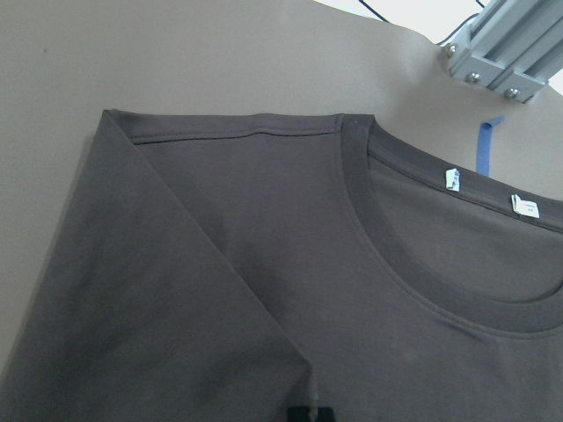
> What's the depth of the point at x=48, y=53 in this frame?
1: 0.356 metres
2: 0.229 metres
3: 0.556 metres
2
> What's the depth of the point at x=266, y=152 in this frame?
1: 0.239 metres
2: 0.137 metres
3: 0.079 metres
1
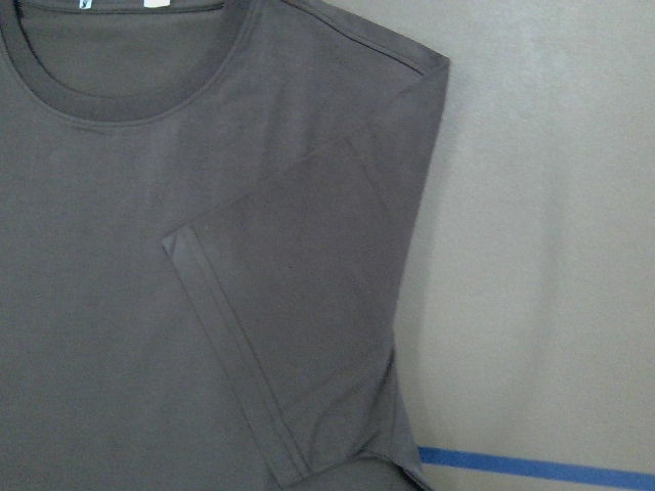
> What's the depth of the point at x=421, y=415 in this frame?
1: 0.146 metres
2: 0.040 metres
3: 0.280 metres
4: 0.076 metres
3
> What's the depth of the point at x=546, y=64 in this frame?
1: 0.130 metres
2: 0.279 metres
2
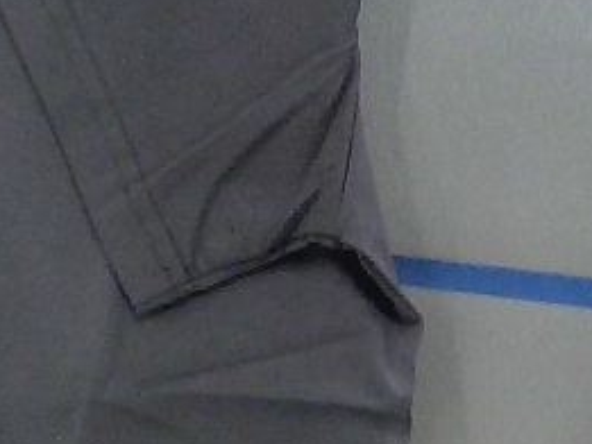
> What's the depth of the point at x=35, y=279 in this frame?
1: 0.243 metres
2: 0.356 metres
2
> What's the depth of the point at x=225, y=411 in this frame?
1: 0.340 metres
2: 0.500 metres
1
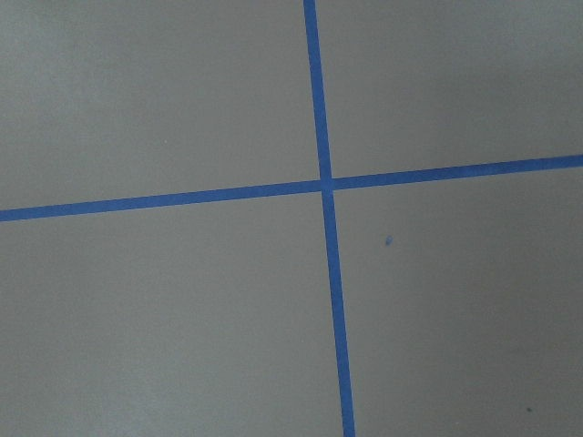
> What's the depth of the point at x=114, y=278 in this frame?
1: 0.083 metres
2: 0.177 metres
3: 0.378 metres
3
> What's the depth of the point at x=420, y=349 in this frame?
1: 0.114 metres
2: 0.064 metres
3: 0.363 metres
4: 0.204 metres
3
